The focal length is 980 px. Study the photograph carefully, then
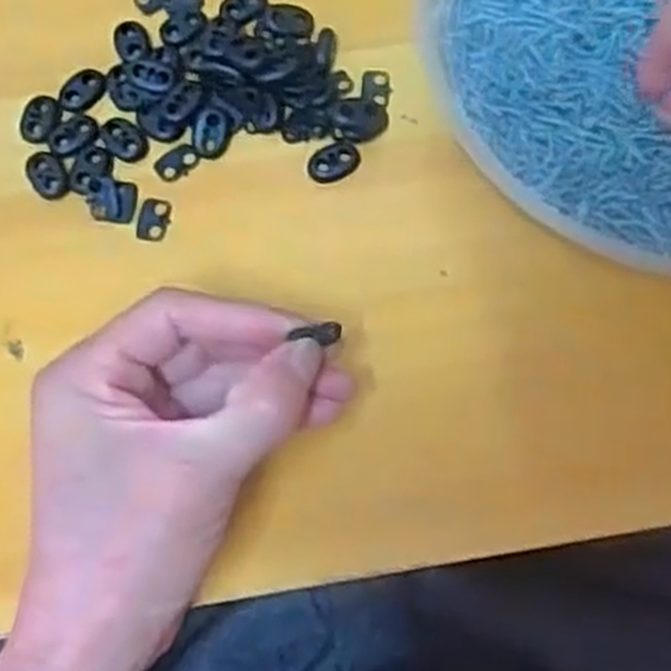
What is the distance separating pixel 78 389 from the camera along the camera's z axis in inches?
12.17

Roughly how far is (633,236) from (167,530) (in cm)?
21.0

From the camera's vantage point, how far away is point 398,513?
37.1 cm

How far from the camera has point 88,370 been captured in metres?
0.31

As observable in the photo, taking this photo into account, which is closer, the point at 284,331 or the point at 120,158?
the point at 284,331

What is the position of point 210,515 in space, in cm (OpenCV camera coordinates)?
(-3.8, 5.5, 30.8)

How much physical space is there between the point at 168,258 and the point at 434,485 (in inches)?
5.50

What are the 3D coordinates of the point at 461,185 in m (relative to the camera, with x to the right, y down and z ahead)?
(0.052, -0.062, 0.403)

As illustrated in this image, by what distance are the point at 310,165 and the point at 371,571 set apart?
0.16 metres

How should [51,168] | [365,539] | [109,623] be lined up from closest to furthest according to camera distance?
[109,623] → [365,539] → [51,168]

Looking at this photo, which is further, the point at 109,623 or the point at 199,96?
the point at 199,96

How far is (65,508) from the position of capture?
30.7 cm

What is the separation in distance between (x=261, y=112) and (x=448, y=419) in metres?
0.15

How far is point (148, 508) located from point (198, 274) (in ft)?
0.41

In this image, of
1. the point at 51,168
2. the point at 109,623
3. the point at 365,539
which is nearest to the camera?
the point at 109,623

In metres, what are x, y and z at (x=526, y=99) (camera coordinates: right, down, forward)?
(0.079, -0.097, 0.396)

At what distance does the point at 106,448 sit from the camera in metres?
0.30

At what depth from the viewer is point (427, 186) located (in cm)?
40.5

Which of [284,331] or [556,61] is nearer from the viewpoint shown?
[284,331]

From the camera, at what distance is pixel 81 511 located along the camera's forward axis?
304 mm

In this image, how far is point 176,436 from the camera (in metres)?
0.30

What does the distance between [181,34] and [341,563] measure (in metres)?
0.23

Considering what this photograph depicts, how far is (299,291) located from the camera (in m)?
0.40
